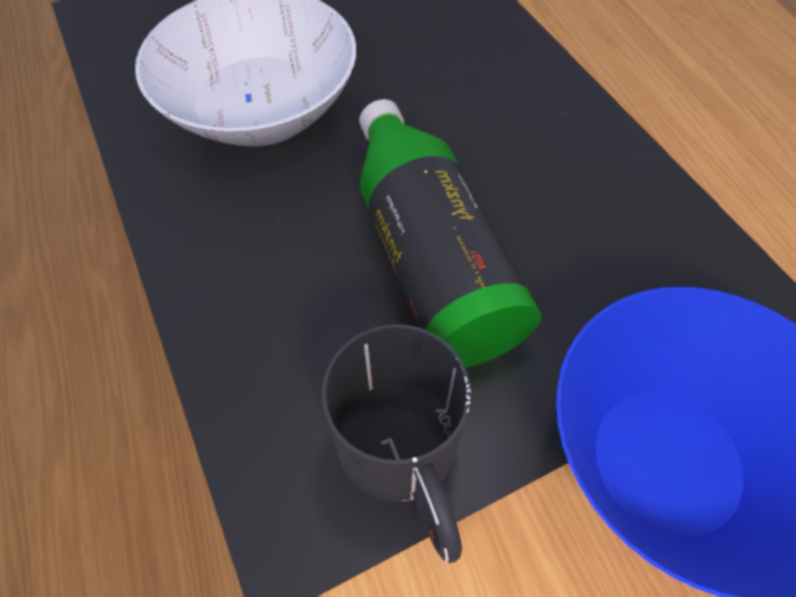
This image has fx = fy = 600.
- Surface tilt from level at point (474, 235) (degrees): 18
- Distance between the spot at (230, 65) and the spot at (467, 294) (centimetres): 32.2
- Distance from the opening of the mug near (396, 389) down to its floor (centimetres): 7.1
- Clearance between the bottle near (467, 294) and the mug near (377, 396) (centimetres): 0.8
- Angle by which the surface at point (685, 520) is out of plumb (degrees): 90
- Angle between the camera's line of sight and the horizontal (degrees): 59
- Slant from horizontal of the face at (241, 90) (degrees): 0
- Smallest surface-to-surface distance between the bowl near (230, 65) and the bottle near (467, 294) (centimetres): 2.3
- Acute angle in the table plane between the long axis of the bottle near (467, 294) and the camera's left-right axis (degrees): 70
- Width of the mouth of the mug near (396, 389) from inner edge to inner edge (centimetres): 6.7
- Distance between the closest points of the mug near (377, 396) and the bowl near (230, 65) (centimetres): 18.6
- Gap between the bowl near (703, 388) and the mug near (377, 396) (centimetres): 4.3
